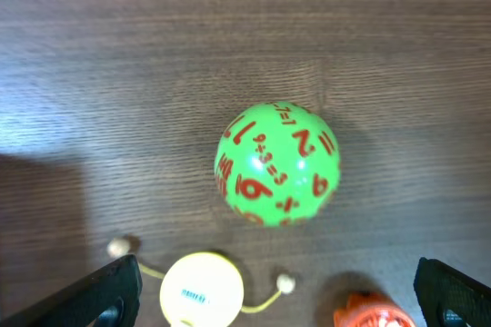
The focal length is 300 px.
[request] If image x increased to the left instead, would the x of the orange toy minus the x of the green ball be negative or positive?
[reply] Negative.
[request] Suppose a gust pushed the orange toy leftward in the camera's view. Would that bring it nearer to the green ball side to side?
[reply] Yes.
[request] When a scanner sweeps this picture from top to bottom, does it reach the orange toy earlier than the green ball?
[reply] No.
